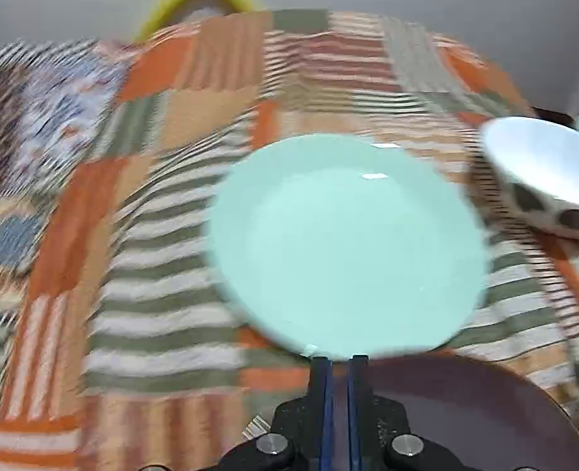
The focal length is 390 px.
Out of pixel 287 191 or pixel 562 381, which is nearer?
pixel 562 381

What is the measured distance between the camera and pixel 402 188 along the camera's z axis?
28.9 cm

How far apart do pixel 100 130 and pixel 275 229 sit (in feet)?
1.132

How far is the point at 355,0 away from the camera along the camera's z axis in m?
1.298

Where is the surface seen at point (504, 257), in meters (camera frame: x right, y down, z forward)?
(0.149, 0.014, 0.241)

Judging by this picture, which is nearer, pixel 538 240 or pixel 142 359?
pixel 142 359

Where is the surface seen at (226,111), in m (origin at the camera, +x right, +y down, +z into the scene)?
(-0.080, -0.151, 0.456)

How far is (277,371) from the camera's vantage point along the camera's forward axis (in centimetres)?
19.4

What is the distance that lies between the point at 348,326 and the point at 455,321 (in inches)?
2.50

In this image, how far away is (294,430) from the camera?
0.085 meters

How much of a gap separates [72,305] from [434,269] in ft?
0.903

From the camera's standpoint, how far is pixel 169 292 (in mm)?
227

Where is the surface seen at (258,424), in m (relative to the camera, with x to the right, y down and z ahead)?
(-0.017, 0.090, 0.171)

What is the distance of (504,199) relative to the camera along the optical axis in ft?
0.887

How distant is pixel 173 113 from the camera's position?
1.484ft

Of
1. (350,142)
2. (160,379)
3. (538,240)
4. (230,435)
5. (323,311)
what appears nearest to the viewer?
(230,435)

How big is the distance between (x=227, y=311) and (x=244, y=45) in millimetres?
502

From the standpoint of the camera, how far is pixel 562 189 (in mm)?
288

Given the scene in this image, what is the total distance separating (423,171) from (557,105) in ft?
7.638

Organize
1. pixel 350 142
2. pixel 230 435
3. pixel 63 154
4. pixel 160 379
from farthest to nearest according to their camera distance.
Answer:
1. pixel 63 154
2. pixel 350 142
3. pixel 160 379
4. pixel 230 435

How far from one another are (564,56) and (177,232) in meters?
2.309

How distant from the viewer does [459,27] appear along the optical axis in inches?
56.73

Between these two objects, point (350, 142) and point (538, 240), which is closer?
point (538, 240)
